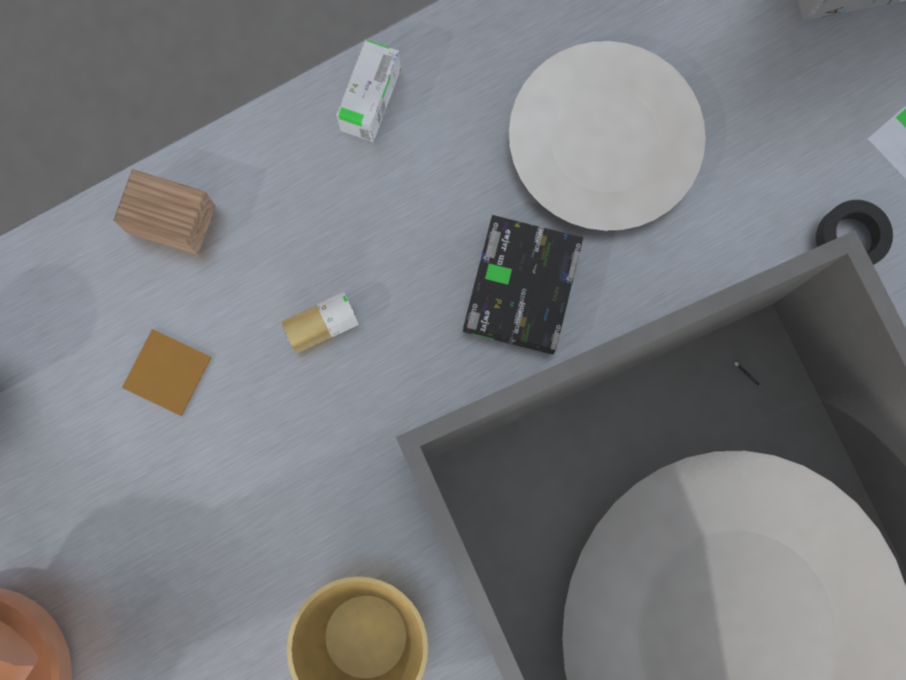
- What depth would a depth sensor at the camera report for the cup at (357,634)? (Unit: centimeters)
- 84.9 cm.
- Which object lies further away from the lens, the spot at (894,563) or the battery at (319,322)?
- The battery at (319,322).
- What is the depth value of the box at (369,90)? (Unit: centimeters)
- 87.3 cm.
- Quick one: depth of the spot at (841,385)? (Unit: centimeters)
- 82.4 cm.
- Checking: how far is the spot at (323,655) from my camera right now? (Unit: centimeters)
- 83.3 cm.
